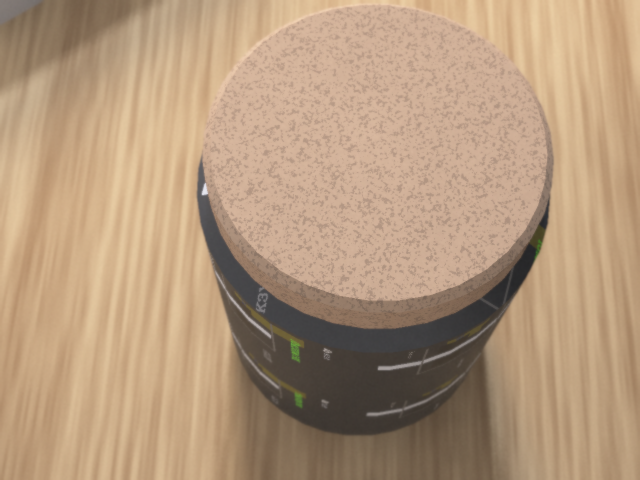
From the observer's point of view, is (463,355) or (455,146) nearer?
(455,146)

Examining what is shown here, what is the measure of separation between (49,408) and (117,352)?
2.9 centimetres

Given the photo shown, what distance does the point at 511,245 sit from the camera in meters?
0.195

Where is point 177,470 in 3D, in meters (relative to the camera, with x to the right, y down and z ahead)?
(-0.047, 0.076, 0.296)

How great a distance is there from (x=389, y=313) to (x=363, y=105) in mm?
50

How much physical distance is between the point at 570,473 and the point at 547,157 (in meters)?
0.137

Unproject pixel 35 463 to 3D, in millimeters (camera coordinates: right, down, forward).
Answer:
(-93, 73, 297)

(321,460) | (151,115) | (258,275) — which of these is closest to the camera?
(258,275)

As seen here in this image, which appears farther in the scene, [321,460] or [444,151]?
[321,460]

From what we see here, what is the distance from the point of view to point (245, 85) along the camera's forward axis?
0.210m

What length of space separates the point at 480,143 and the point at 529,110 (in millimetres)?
15

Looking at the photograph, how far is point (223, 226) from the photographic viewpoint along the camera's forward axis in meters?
0.198

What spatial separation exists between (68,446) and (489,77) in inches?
7.27

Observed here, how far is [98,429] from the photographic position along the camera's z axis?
0.989 feet

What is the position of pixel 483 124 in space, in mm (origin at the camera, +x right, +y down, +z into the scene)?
(37, -26, 207)

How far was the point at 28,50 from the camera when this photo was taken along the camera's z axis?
361mm

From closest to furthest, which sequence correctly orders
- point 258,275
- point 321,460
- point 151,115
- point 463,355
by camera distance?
1. point 258,275
2. point 463,355
3. point 321,460
4. point 151,115

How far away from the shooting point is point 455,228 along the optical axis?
0.644 feet

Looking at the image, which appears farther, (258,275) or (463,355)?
(463,355)

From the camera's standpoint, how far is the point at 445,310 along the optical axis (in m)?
0.198

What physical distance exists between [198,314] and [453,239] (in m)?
0.144

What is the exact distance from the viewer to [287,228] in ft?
0.643

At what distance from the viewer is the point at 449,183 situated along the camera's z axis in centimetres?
20.1
